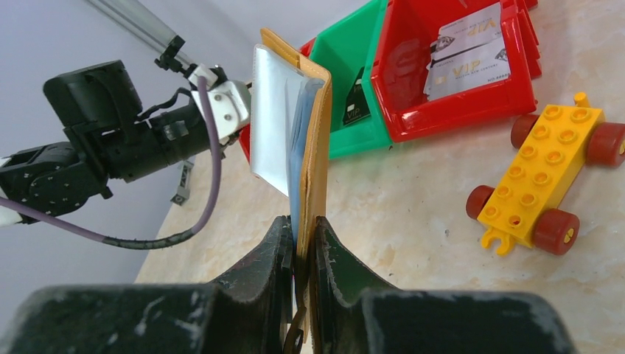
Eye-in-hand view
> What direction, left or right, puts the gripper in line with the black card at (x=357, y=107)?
right
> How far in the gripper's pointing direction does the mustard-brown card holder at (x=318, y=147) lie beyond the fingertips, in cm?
0.9
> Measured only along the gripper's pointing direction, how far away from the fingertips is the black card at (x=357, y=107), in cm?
26.2
